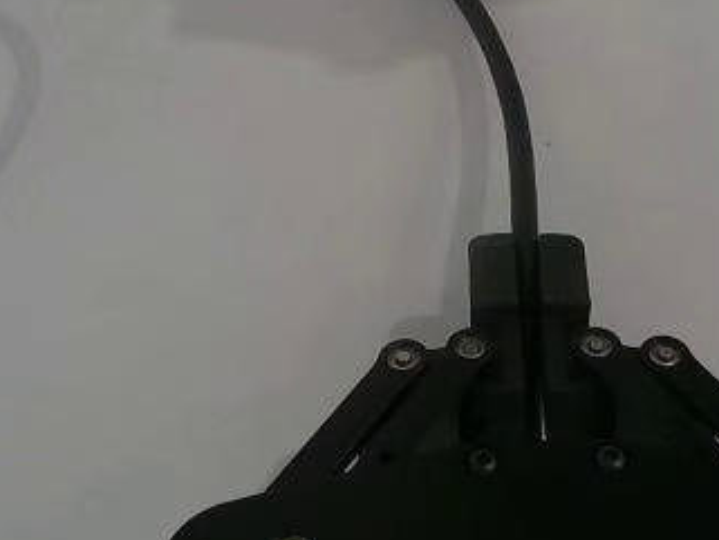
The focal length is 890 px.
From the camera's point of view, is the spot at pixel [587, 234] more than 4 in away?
yes

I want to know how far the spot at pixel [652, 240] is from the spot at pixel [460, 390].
Roughly 63 mm in a straight line.

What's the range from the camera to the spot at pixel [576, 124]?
191 mm from the camera.

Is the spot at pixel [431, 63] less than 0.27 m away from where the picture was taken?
yes

